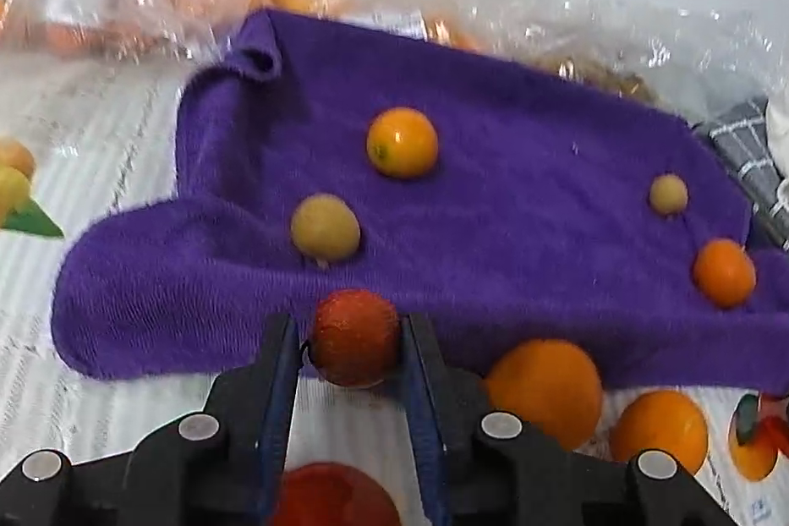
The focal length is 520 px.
Operator: Would moving the small yellowish-brown fruit at (x=324, y=228) leftward in the camera view bring it horizontally closer to the small orange fruit at (x=545, y=381)?
Robot: no
Operator: Suppose two copies of the small orange fruit at (x=545, y=381) slid sideways at the same speed in opposite directions. Which way, right or left, is the one that exits the photo first going?
Robot: right
Operator: Cutting the print down the middle and keeping only the right piece, would you still have most of the purple towel at (x=531, y=232)?
Robot: yes
